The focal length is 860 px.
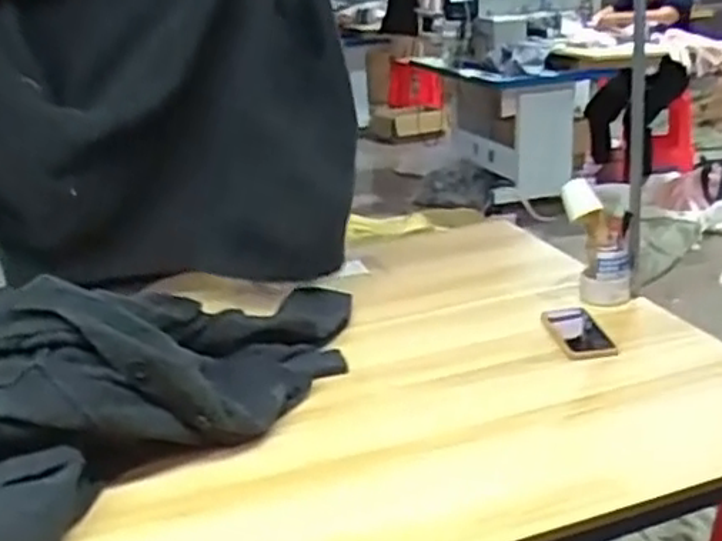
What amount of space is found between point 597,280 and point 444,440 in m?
0.476

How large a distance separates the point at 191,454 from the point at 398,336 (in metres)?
0.434

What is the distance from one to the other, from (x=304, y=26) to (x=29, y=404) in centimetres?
73.3

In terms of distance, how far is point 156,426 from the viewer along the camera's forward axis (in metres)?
1.047

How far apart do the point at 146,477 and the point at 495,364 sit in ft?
1.777

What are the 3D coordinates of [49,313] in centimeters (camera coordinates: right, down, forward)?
(-36.0, 5.0, 101.4)

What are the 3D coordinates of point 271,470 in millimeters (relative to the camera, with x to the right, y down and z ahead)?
(-112, 252, 1088)

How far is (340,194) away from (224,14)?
350 millimetres

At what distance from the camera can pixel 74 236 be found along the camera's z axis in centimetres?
148.8

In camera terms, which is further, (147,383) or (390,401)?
(390,401)

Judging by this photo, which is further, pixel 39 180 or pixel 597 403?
pixel 39 180

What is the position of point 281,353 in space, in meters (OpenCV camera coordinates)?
(-0.118, 0.125, 1.298)

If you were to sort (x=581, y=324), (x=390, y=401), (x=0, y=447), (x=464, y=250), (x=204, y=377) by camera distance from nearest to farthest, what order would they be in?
1. (x=0, y=447)
2. (x=204, y=377)
3. (x=390, y=401)
4. (x=581, y=324)
5. (x=464, y=250)

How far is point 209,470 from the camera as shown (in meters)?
1.071

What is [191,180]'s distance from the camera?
1458 millimetres

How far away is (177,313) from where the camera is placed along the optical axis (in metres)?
1.139

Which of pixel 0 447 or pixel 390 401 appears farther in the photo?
pixel 390 401

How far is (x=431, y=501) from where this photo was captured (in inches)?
37.06

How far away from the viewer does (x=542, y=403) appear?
117.9cm

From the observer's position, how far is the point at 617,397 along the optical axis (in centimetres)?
117.1

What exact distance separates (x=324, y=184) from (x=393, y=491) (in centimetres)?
67.0

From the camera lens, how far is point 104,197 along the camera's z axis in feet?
4.765

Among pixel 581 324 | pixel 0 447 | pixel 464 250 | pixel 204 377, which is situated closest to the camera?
pixel 0 447
